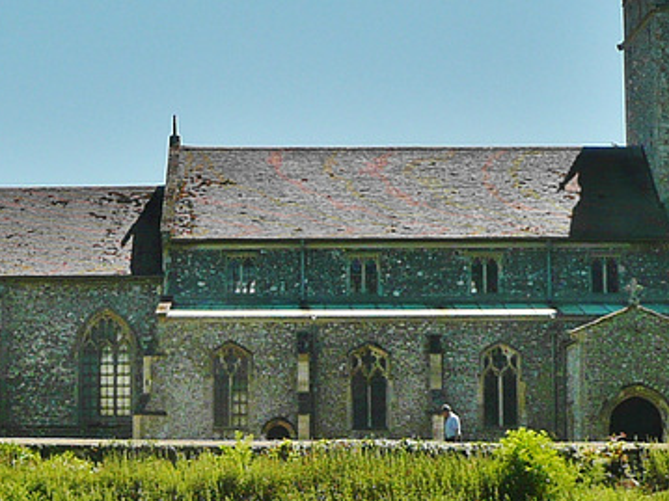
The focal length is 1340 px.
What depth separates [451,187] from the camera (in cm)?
4253

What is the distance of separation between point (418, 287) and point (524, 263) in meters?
3.25

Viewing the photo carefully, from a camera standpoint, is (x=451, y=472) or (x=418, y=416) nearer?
(x=451, y=472)

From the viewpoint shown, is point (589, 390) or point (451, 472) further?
point (589, 390)

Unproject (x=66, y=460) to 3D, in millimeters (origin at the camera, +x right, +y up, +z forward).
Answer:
(-4437, -3482, 22126)

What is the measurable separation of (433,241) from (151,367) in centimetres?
913

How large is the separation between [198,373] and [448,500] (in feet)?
56.9

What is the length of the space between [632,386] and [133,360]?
14542 millimetres

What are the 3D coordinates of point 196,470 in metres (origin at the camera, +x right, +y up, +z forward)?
(-2.22, -3.54, 21.54)

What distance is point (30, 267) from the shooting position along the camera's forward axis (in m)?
40.1

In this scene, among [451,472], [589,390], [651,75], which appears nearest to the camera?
[451,472]

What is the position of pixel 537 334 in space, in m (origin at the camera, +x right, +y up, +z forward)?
(5.69, -2.35, 37.52)

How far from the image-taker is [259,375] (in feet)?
123

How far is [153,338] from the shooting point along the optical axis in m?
39.7

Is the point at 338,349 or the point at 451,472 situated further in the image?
the point at 338,349

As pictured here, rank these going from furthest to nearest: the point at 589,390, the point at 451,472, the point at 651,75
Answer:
the point at 651,75 > the point at 589,390 > the point at 451,472

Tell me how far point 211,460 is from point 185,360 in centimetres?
1537

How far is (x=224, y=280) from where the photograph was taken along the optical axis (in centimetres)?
3984

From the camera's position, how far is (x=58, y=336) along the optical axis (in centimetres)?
3965

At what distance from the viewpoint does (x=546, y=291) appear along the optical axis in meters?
39.7

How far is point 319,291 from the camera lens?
131 feet

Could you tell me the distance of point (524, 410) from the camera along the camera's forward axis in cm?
3699

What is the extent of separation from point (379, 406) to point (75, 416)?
909 cm
